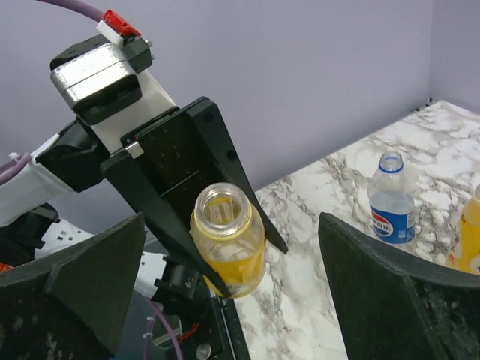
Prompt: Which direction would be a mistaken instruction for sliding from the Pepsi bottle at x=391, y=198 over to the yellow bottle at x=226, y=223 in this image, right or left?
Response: Right

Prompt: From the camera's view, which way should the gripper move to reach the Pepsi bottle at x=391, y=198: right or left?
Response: Right

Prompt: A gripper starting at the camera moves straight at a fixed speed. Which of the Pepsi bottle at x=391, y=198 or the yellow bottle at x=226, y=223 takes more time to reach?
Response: The Pepsi bottle

